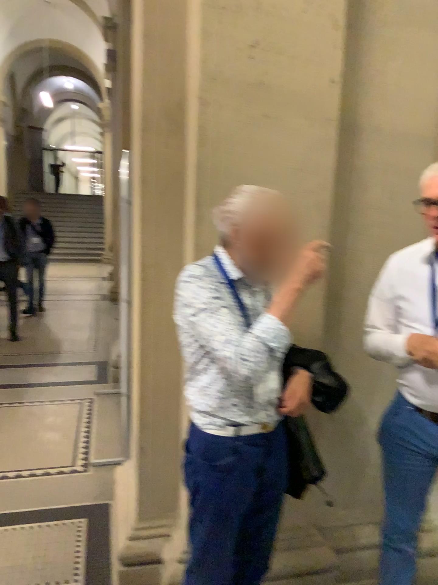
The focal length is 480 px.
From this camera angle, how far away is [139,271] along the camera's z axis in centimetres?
202

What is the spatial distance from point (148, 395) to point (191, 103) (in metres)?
1.16

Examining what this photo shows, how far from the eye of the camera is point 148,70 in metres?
1.80

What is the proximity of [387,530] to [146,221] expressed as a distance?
4.76 ft

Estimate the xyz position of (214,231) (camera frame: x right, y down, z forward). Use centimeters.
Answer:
(-2, -21, 173)

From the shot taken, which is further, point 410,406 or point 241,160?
point 241,160

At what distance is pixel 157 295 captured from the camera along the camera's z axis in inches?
76.6

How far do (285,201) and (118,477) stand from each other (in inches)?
64.2

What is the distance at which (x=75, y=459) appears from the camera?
10.1ft

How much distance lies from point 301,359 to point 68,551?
5.08ft

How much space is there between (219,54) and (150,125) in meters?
0.36

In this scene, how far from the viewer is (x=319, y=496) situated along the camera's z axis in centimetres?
211

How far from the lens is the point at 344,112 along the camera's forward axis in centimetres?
192

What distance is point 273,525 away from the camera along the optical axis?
5.42ft

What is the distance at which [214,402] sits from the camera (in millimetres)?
1351

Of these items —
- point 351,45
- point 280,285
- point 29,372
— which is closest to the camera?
point 280,285

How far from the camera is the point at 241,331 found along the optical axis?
4.39ft

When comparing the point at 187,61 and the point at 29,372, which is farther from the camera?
the point at 29,372

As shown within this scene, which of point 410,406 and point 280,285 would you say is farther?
point 410,406

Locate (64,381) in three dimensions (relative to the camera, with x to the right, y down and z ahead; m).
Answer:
(-1.45, 0.84, 4.49)

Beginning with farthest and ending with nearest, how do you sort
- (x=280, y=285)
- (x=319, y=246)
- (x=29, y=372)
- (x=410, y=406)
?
(x=29, y=372), (x=410, y=406), (x=319, y=246), (x=280, y=285)

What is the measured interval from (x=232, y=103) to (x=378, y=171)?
2.26 feet

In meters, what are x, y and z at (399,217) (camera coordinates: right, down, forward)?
(0.75, -0.31, 2.03)
